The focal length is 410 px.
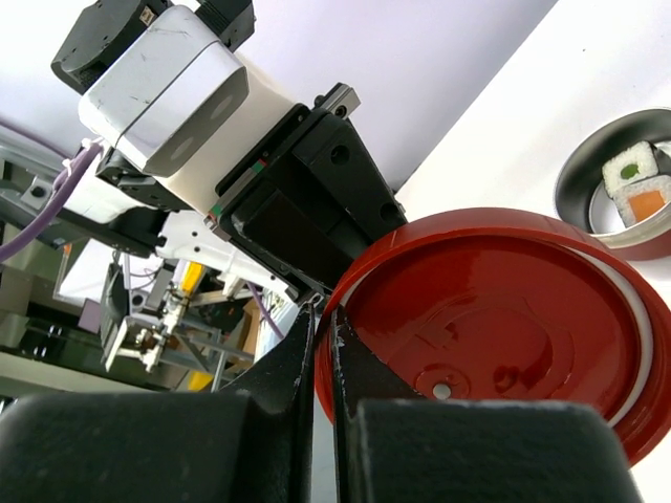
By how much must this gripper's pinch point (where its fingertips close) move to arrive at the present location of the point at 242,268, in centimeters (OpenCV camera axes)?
(-11.5, -0.2, 38.1)

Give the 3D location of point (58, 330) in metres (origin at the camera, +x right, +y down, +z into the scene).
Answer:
(-2.880, 0.786, 4.226)

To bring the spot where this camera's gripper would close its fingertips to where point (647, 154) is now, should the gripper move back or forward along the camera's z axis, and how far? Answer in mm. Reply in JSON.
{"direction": "forward", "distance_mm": 176}

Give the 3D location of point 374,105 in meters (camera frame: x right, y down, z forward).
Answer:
(0.070, -0.265, 0.725)

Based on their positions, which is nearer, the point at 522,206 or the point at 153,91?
the point at 153,91

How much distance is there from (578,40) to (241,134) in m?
0.519

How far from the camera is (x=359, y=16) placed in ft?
2.068

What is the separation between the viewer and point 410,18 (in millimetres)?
632

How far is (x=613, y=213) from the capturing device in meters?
0.363

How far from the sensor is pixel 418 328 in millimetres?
146

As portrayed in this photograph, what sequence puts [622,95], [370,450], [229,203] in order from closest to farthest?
1. [370,450]
2. [229,203]
3. [622,95]

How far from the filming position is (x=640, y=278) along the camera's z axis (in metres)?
0.115

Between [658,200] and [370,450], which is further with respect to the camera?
[658,200]

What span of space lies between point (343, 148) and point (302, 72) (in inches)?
23.66

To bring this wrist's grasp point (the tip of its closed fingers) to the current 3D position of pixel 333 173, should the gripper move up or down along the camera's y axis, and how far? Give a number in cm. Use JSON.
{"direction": "up", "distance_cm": 5.0}

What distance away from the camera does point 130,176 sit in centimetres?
27.9

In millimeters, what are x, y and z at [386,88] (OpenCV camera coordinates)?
(88, -288, 708)

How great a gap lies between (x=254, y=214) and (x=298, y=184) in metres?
0.022

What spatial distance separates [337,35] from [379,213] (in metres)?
0.587

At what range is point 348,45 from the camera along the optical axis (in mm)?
660

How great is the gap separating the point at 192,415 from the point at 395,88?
0.748 m

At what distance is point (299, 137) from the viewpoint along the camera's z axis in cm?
15.4

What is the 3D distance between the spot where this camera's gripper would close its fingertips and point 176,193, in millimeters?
72

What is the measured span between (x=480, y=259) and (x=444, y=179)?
1.769 ft

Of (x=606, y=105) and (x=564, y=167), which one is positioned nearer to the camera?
(x=564, y=167)

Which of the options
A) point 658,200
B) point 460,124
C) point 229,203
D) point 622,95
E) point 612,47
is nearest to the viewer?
point 229,203

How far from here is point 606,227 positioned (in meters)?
0.363
